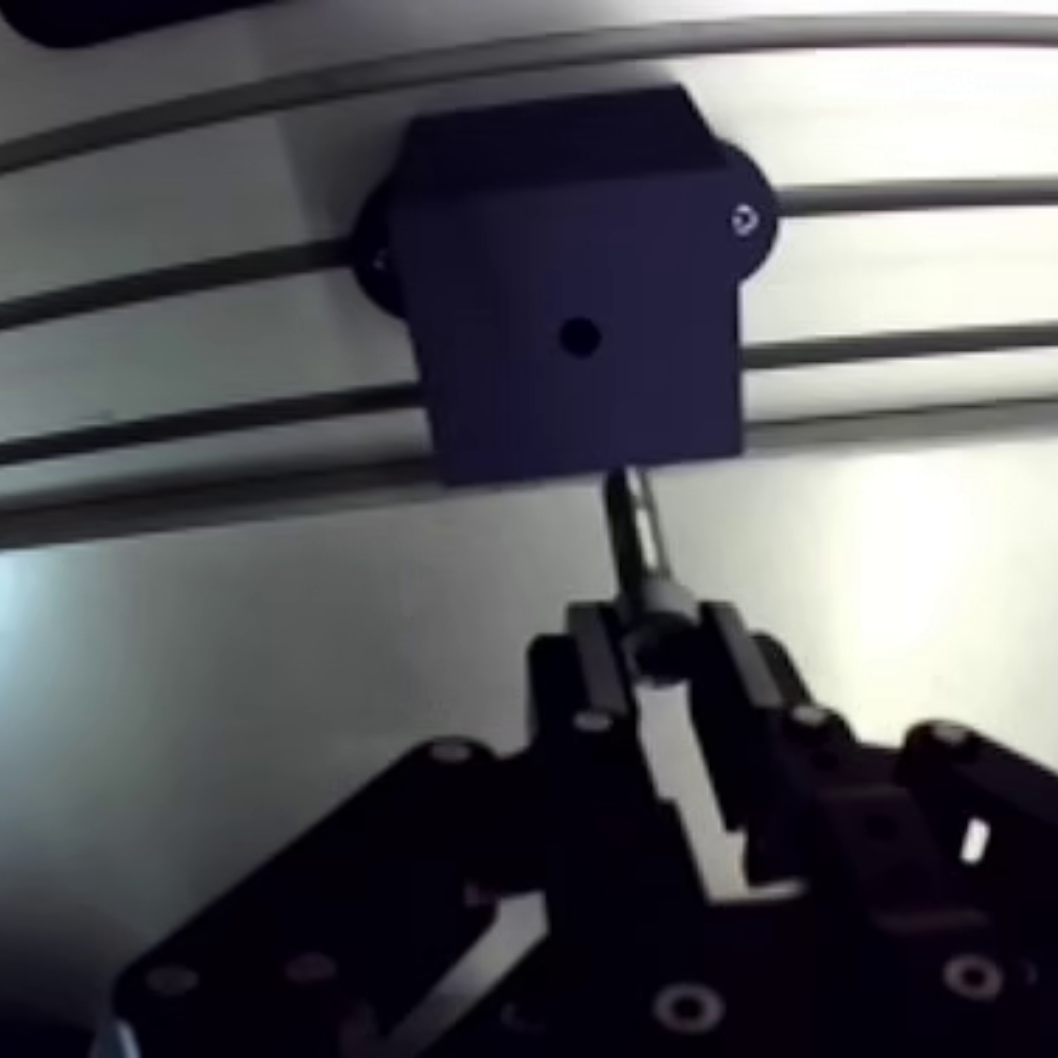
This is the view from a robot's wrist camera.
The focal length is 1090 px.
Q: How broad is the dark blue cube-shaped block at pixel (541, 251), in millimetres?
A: Probably around 107 millimetres.
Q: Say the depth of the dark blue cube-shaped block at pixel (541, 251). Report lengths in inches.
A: Maybe 8.9 inches.
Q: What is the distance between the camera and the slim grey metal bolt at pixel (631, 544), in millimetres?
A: 187 millimetres or so.
